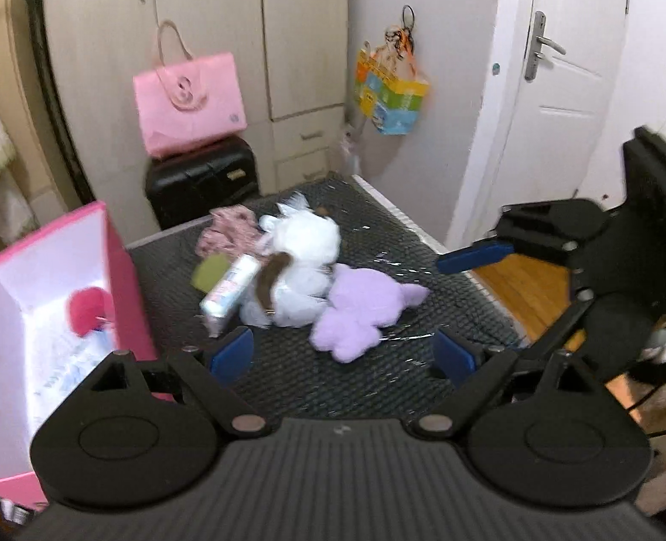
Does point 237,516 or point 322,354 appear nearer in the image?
point 237,516

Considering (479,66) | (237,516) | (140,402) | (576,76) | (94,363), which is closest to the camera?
(237,516)

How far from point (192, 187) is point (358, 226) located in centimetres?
62.8

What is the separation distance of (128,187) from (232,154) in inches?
16.19

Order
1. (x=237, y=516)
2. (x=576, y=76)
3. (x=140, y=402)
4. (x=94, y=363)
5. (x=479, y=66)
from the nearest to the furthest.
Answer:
(x=237, y=516) < (x=140, y=402) < (x=94, y=363) < (x=479, y=66) < (x=576, y=76)

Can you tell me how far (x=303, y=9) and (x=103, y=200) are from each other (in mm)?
959

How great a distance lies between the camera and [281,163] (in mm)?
1241

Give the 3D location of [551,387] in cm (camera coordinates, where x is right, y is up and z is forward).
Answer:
(5.9, -3.3, 6.7)

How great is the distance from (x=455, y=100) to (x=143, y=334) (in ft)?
2.916

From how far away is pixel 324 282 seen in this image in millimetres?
316

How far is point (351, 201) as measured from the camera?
46.6cm

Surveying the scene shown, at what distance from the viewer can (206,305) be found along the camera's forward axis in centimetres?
28.8

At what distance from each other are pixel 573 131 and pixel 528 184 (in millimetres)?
329

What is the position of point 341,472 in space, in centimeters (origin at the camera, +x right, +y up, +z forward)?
(0.1, -3.4, 4.5)

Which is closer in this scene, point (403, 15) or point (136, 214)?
point (403, 15)

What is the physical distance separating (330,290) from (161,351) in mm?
193

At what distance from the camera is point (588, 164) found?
1122 mm

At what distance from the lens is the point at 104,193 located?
85.8 centimetres

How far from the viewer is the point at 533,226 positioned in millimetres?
191

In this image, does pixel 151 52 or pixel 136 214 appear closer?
pixel 151 52

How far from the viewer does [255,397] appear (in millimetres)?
270

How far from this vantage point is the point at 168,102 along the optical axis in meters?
0.732

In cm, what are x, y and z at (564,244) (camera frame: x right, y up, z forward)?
(14.6, 1.5, 16.2)
